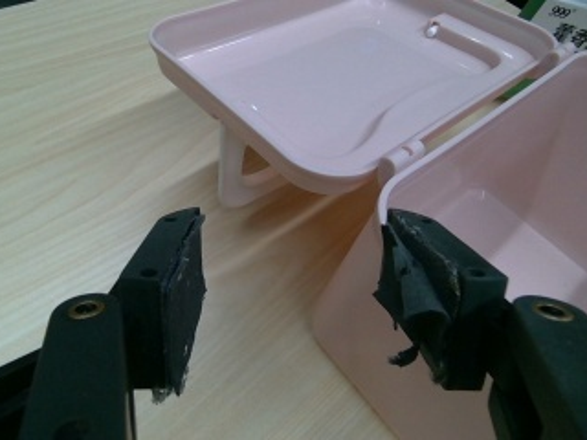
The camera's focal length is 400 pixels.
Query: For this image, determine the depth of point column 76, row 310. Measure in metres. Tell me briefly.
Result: The estimated depth of point column 76, row 310 from the camera is 0.067 m.
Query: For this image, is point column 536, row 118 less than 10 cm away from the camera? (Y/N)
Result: N.
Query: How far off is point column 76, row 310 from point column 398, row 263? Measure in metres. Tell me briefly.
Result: The distance from point column 398, row 263 to point column 76, row 310 is 0.070 m.
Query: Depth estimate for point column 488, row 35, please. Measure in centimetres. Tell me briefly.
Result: Point column 488, row 35 lies at roughly 28.2 cm from the camera.
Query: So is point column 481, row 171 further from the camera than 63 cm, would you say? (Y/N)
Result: N.
